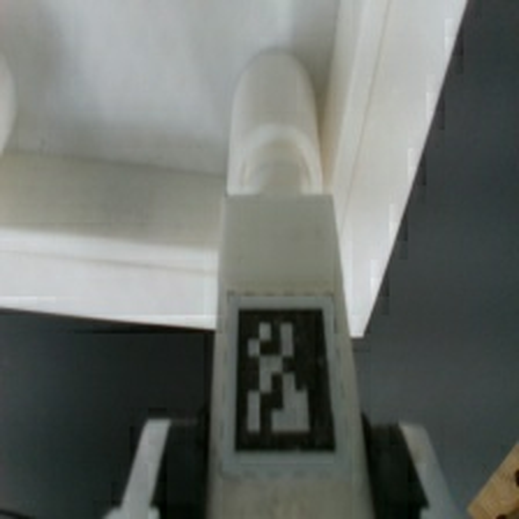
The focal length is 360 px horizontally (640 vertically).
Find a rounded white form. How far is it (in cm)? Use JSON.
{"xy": [279, 128], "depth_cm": 12.0}
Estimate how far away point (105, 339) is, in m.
0.211
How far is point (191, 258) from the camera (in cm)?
14.4
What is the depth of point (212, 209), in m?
0.151
